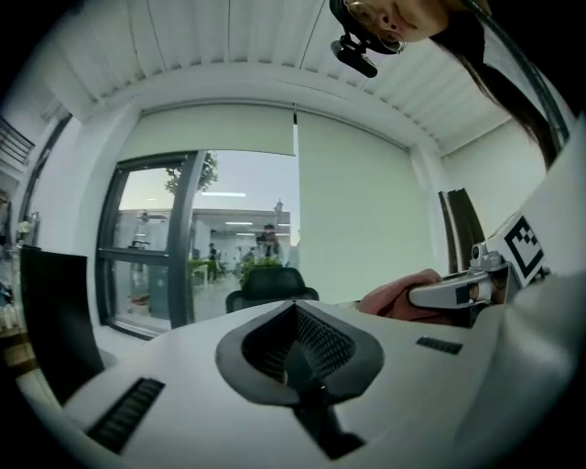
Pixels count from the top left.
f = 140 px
Pixel (179, 202) is how far from the camera? I need it in cm. Tell me briefly.
About 82.6 cm.

Work out how far pixel (201, 348) is from the camera's viewpoint. I need it in cm. Answer in a sentence.
That's 4.5 cm.

Can you tell how far pixel (218, 135) is from the camera? I need it in cm. Tell me briefly.
Depth: 95.1 cm.

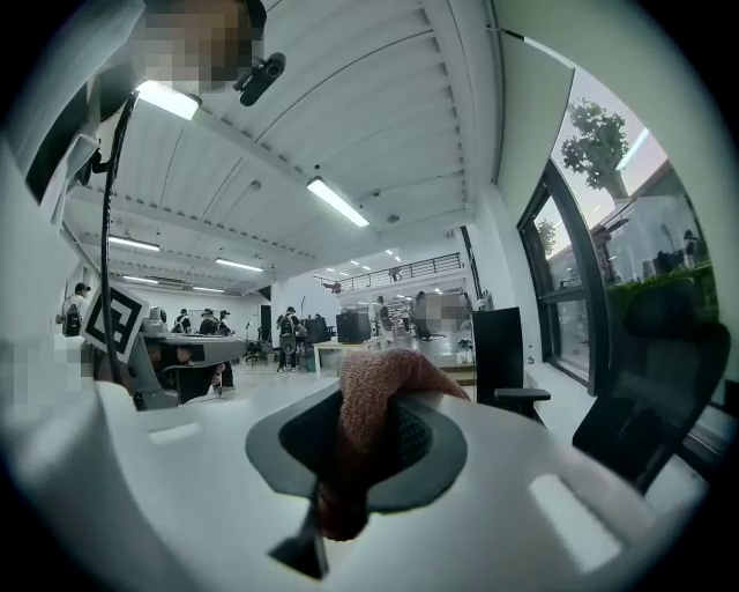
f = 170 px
Pixel (388, 324) is how far from the camera? I need it in cm. Tell me briefly.
About 488.8 cm.

Work out how far pixel (509, 357) is from the camera's viewpoint. I need it in cm. Answer in a sentence.
That's 113.4 cm.

Can you tell how far pixel (426, 254) is from the camera? I need it in cm. Tell me briefly.
Depth: 474.1 cm.

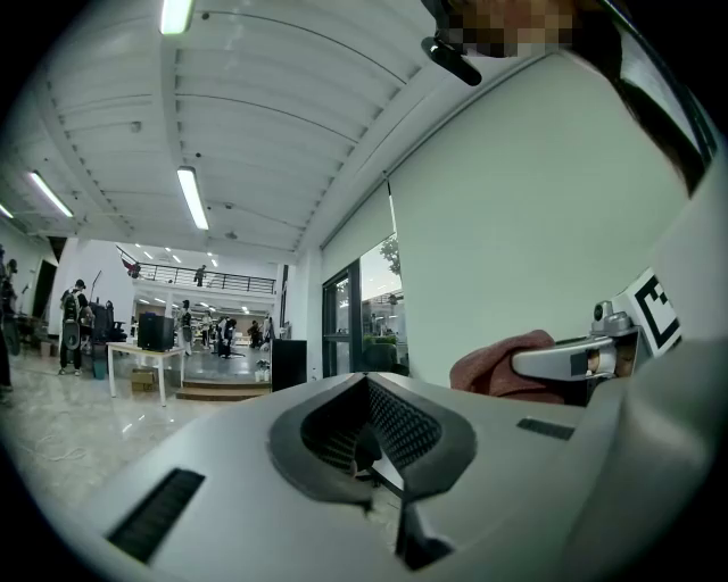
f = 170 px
Pixel (232, 216) is how far from the camera? I need it in cm. Tell me briefly.
About 230.9 cm.

Work out how far pixel (348, 269) is from the camera's viewpoint. I need it in cm. Answer in a sentence.
That's 208.2 cm.

Can you tell how far pixel (439, 347) is from the camera? I need it in cm. Tell me briefly.
Depth: 91.0 cm.

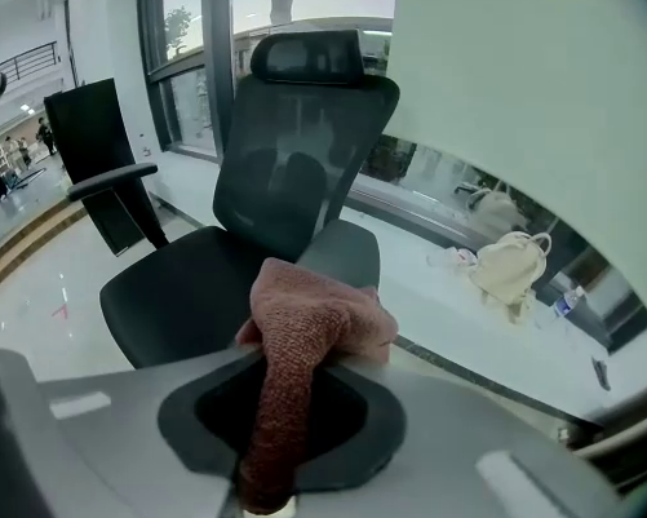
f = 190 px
Pixel (323, 151) is how far from the camera? I need it in cm. Tell me briefly.
About 48.5 cm.

Work out how far pixel (172, 116) is from the camera's viewpoint. I need it in cm. Answer in a sentence.
That's 114.6 cm.

Can you tell how far pixel (293, 199) is from the camera? I need it in cm. Tell me briefly.
Depth: 53.6 cm.

